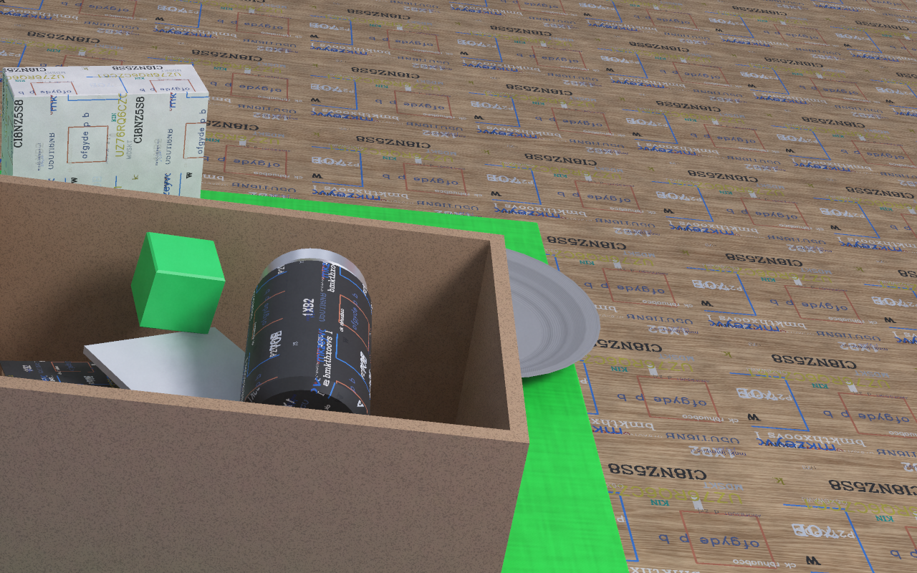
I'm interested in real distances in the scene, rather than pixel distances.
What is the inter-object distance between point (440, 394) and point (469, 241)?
13.8 centimetres

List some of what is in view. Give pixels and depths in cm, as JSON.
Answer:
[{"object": "jar", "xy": [309, 335], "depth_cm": 100.6}]

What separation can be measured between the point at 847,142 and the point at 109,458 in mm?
3032

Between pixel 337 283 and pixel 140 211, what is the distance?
0.188 metres

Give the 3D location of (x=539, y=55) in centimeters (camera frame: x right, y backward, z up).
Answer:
(19.7, -391.3, 56.5)

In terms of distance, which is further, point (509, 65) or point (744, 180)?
point (509, 65)

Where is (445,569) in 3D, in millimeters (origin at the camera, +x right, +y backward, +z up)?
(-8, -1016, -180)

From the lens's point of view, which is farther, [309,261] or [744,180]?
[744,180]

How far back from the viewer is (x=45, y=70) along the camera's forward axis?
1.369 meters

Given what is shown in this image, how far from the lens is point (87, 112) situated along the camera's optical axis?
1.350 meters

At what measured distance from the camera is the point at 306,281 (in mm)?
1050

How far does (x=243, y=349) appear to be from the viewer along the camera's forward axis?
48.05 inches

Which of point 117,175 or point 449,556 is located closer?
point 449,556

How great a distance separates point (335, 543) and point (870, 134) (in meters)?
3.048

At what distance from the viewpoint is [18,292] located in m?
1.188

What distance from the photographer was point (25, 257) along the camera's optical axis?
46.18 inches

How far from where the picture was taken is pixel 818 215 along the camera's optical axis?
3383 millimetres

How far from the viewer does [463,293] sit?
1.202 meters
